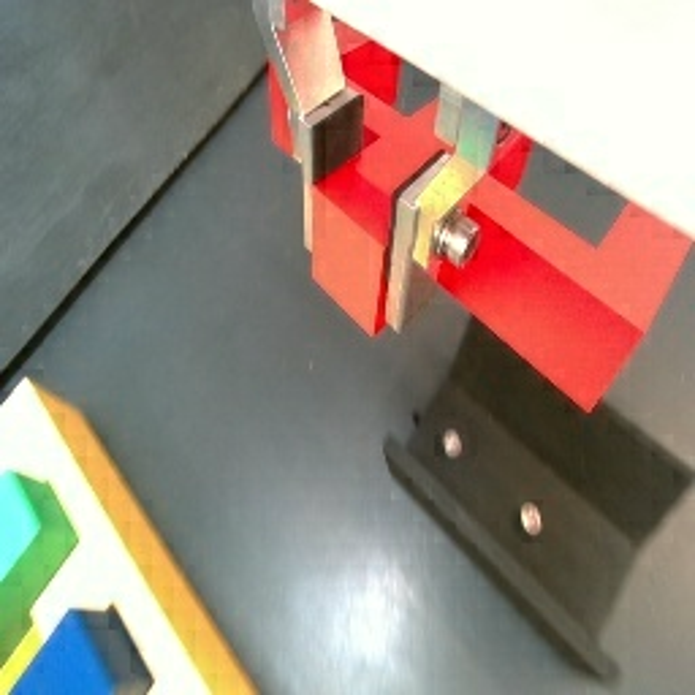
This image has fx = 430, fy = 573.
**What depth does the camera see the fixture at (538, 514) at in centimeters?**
22.6

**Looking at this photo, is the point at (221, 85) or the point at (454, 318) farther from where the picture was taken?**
point at (221, 85)

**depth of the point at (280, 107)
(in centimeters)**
19.0

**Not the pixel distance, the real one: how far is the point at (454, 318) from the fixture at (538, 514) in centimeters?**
10.5

